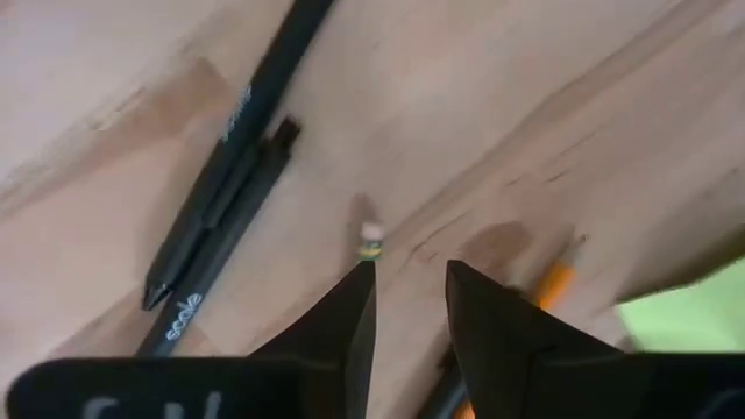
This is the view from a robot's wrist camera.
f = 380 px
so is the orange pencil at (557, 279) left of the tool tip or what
nope

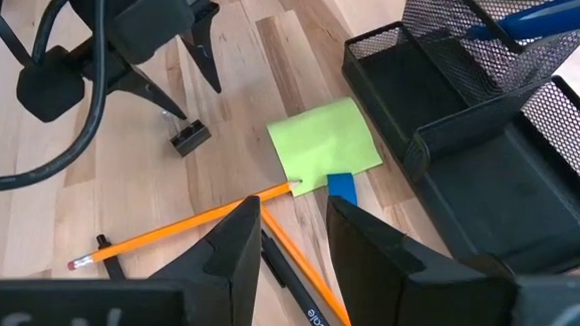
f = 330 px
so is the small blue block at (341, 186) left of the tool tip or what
nope

